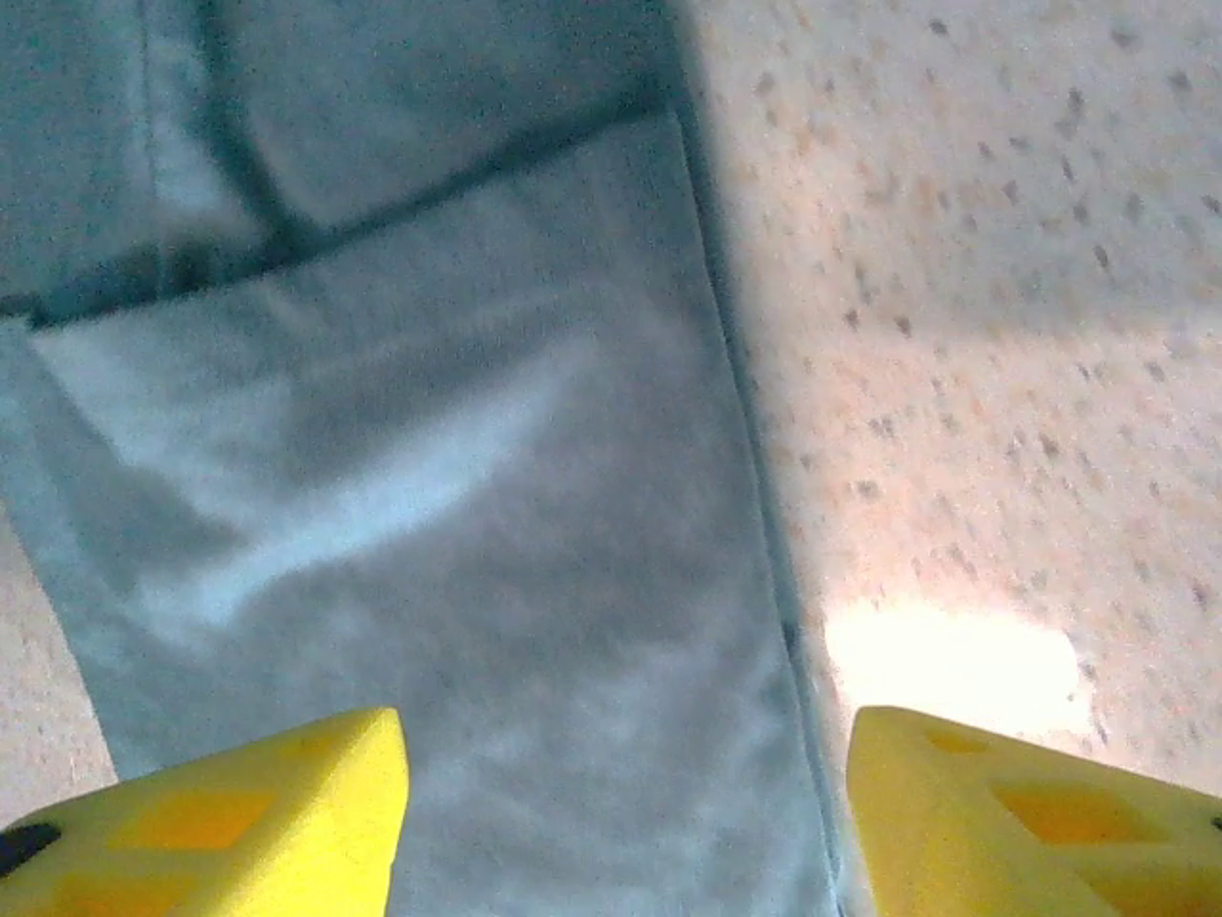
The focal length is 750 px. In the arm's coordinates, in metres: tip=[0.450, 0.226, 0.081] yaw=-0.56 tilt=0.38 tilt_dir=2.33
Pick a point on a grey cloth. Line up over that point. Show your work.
Grey cloth: at (426, 469)
Where the gripper would land: (735, 538)
Offset right in the image ≈ -0.060 m
Offset up in the image ≈ 0.012 m
Image right, in the arm's axes = (cos(yaw), sin(yaw)) = (cos(-0.56), sin(-0.56)) = (0.847, -0.531)
Image up, in the arm's axes = (-sin(yaw), cos(yaw)) = (0.531, 0.847)
Move = offset right · image right + offset up · image up = -0.060 · (0.847, -0.531) + 0.012 · (0.531, 0.847) = (-0.044, 0.042) m
Goal = tip + move = (0.450, 0.226) + (-0.044, 0.042) = (0.406, 0.268) m
Length of the move = √((-0.044)² + 0.042²) = 0.061 m
Lined up already (within 0.02 m)? 0.061 ≥ 0.02, so no
